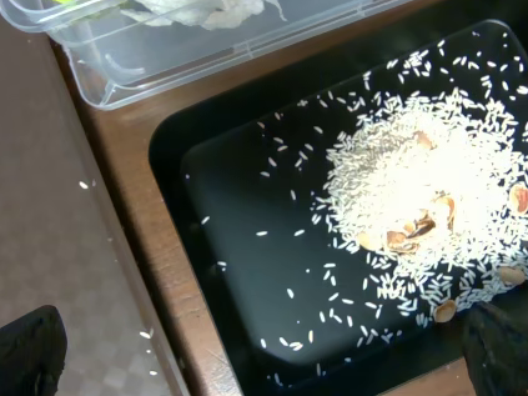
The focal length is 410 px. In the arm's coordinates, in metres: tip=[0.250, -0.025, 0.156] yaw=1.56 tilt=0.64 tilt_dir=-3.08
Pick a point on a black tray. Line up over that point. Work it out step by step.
Black tray: at (524, 0)
Where the gripper would land: (270, 301)
Gap right in the image ≈ 0.164 m
Gap up in the image ≈ 0.190 m
Image right, in the arm's axes = (cos(yaw), sin(yaw)) = (cos(1.56), sin(1.56)) = (0.011, 1.000)
Image up, in the arm's axes = (-sin(yaw), cos(yaw)) = (-1.000, 0.011)
Move = gap right × image right + gap up × image up = 0.164 × (0.011, 1.000) + 0.190 × (-1.000, 0.011) = (-0.188, 0.166) m
Target = tip + move = (0.250, -0.025) + (-0.188, 0.166) = (0.062, 0.141) m
Length of the move = √((-0.188)² + 0.166²) = 0.251 m
Already lined up (within 0.02 m)? 0.251 ≥ 0.02, so no
